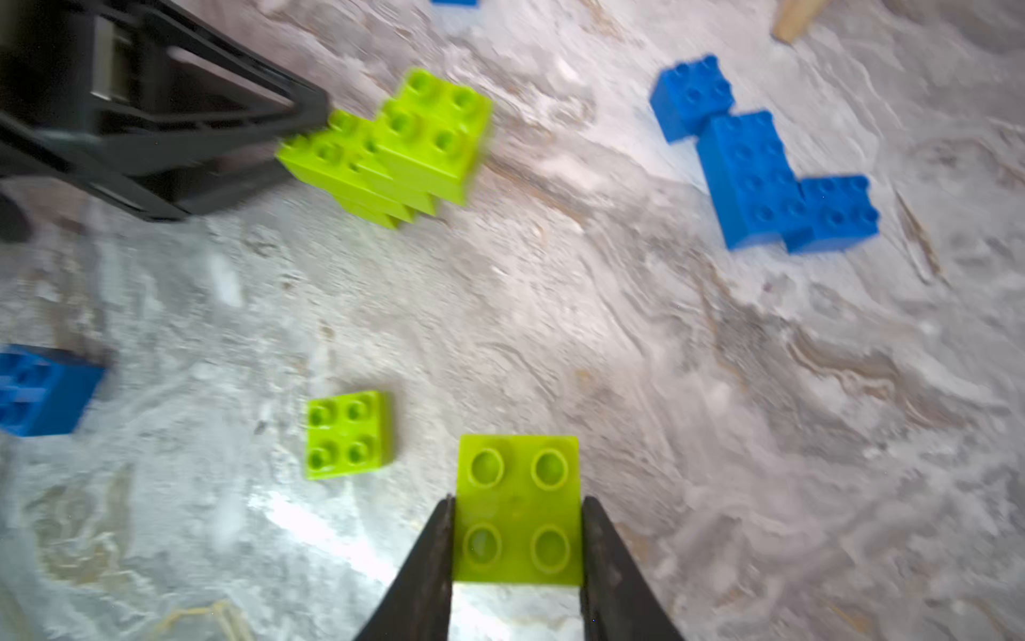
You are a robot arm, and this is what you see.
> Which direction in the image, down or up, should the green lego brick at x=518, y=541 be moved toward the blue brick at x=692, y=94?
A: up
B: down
A
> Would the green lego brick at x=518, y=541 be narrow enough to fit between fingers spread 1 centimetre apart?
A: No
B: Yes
A
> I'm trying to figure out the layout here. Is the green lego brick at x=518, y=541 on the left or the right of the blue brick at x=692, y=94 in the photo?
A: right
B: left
B
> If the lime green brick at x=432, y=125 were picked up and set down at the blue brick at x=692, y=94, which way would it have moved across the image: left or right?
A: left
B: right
B
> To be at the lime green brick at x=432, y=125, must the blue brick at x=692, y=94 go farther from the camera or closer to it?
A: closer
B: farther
A
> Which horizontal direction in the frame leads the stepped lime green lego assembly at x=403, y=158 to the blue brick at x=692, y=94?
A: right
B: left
A
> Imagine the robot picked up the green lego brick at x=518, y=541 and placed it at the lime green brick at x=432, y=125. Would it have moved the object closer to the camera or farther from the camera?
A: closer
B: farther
B
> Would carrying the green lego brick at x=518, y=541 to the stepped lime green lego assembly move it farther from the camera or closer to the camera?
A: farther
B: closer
A
